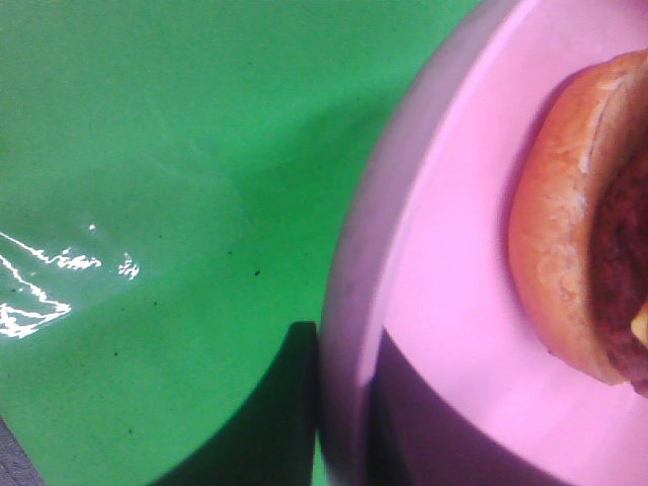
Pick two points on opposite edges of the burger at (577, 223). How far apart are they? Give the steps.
Real span ≈ 8.4 cm
Endpoints: (577, 73), (577, 369)
Span in pixels = 369 − 73 = 296 px
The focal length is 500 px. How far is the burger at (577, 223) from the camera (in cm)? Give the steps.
Distance from the camera = focal length × real span ÷ span in pixels = 500 × 8.4 ÷ 296 = 14.2 cm
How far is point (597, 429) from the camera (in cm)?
17.6
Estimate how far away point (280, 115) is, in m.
0.268
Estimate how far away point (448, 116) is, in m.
0.089
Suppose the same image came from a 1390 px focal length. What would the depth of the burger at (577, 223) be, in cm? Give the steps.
Distance from the camera = focal length × real span ÷ span in pixels = 1390 × 8.4 ÷ 296 = 39.4 cm
